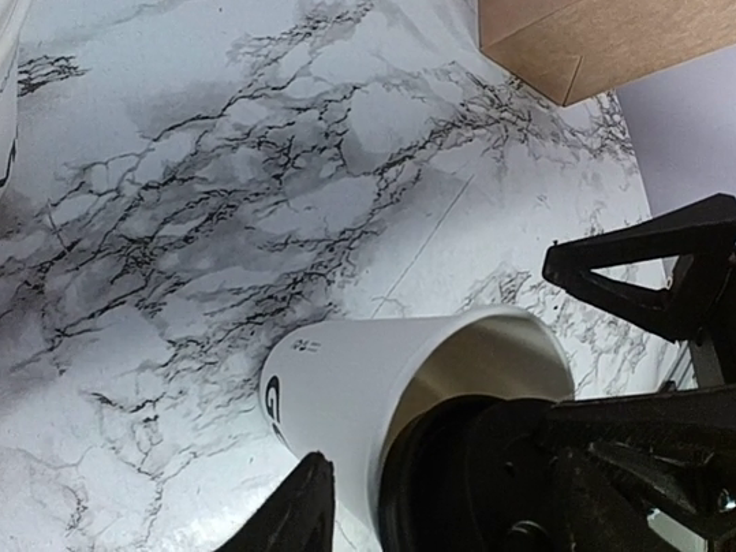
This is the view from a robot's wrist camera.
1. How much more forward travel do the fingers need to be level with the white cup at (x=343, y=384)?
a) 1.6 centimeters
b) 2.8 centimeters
b
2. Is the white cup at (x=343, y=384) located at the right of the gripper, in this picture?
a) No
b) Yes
a
